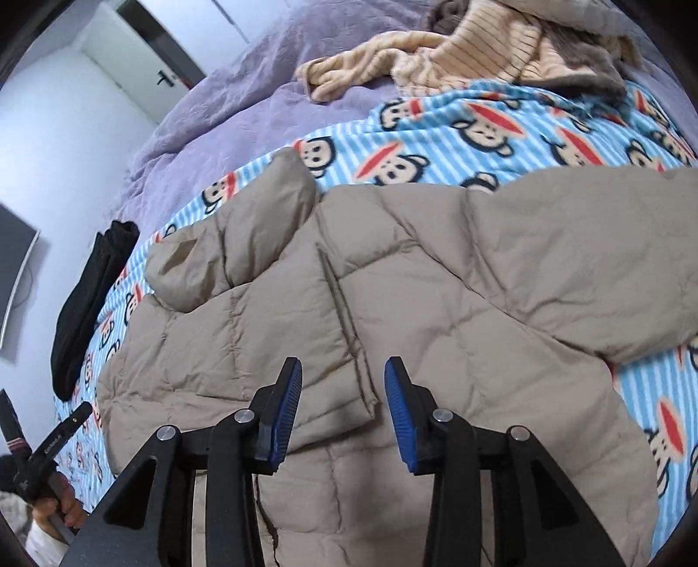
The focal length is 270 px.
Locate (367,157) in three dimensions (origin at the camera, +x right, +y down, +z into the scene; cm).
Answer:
(2.9, -16.1, 27.6)

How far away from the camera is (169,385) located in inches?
9.34

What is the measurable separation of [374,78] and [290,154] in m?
0.32

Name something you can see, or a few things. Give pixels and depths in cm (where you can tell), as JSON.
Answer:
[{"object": "sleeve", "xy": [589, 262]}, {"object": "collar", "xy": [244, 236], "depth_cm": 25.2}, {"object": "striped beige garment", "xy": [458, 52]}]

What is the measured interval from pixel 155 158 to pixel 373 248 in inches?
34.90

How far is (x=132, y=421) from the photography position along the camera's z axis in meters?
0.23

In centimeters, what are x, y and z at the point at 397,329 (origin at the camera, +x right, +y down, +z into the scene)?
(3.7, 2.1, 17.8)

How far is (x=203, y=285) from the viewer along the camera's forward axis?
9.81 inches

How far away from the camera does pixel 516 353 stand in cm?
13.4

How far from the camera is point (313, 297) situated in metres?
0.20

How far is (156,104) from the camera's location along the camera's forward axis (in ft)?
5.23

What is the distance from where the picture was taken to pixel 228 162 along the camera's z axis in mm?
421

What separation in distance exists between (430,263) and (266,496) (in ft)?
0.69

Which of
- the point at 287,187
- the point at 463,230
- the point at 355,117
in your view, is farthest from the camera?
the point at 355,117

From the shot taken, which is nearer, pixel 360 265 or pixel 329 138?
pixel 360 265

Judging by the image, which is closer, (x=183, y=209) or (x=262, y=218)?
(x=262, y=218)

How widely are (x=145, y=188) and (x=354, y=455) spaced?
849 mm

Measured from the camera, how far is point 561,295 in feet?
0.44
